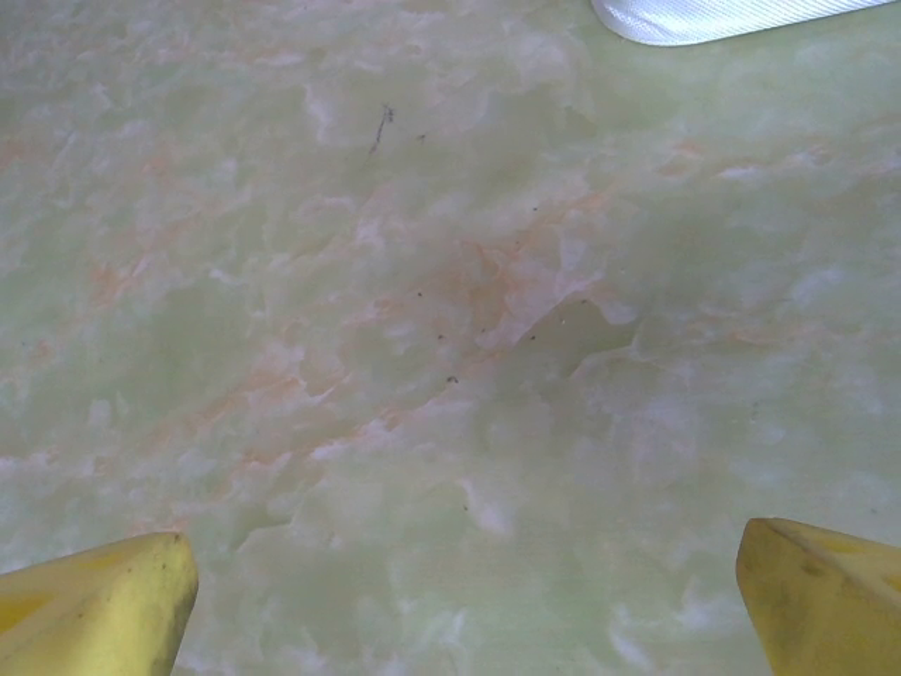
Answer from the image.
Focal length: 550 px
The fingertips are 0.119 m off the tabletop.
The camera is 0.216 m above the tabletop.
